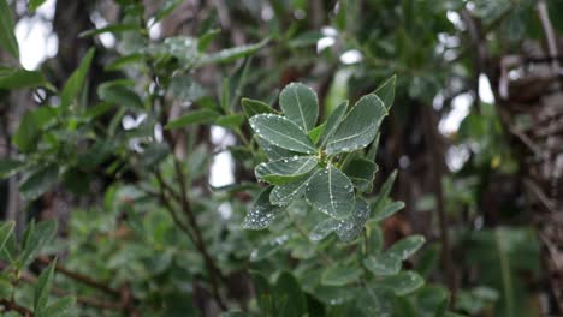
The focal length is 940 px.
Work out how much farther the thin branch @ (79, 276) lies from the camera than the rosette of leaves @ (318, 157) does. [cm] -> 35.4 centimetres.
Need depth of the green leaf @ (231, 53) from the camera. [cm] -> 90.1 centimetres.
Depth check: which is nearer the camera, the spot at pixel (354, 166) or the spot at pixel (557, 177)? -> The spot at pixel (354, 166).
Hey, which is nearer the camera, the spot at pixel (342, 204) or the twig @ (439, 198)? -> The spot at pixel (342, 204).
